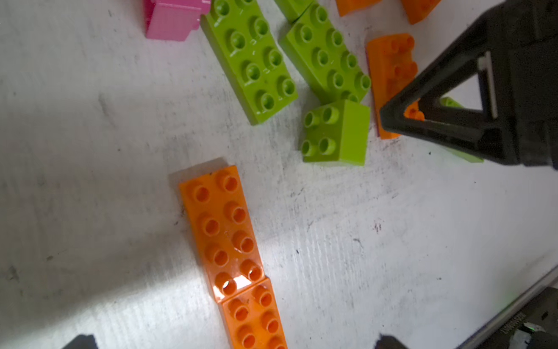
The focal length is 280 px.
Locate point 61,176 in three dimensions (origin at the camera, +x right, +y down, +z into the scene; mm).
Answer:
(-96, 1, 111)

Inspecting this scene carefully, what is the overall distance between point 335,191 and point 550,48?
0.369 ft

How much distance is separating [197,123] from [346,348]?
17.8cm

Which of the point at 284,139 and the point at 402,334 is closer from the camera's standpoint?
the point at 284,139

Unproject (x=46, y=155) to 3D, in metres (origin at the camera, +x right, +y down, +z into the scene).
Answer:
(-0.100, -0.008, 0.109)

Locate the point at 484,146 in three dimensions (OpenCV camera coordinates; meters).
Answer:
(0.116, -0.014, 0.185)

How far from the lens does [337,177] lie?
199 millimetres

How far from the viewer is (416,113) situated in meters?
0.211

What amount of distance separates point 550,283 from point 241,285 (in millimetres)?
415

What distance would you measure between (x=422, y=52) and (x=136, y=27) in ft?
0.696

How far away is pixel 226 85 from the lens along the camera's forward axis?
0.155 meters

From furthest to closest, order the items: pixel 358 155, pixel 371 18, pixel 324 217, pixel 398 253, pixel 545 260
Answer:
pixel 545 260, pixel 398 253, pixel 371 18, pixel 324 217, pixel 358 155

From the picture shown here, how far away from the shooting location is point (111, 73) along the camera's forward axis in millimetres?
123

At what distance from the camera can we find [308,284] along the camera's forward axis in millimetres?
187

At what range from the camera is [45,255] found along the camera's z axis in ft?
0.354

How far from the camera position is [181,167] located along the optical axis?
0.463 feet

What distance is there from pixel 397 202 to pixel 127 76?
20.1 cm

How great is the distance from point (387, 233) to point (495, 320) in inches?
7.45

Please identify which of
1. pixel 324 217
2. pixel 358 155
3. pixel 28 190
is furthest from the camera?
pixel 324 217

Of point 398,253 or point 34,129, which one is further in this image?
point 398,253

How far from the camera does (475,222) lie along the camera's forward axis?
0.957 feet

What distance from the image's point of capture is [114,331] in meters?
0.123

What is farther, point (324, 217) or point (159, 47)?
point (324, 217)
